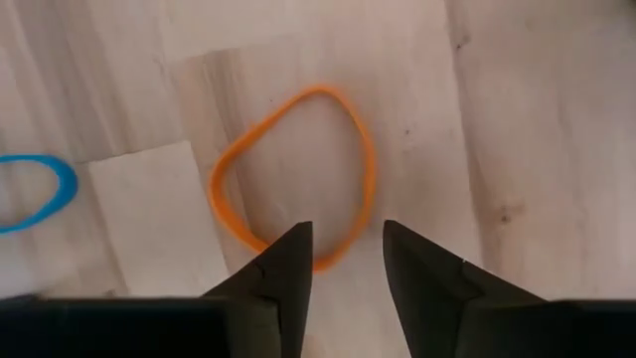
I want to know how far pixel (464, 144) is from the camera.
Answer: 10.7cm
Say the depth of pixel (192, 29).
Answer: 10.7cm
How far from the camera would you say pixel (598, 141) is?
Answer: 10.3cm
In the actual world, pixel (318, 112) is how far from pixel (192, 29)?
Answer: 5.1cm
nearer the camera? pixel (318, 112) or pixel (434, 337)
Answer: pixel (434, 337)
What's the depth to pixel (132, 70)?
Answer: 11.2cm
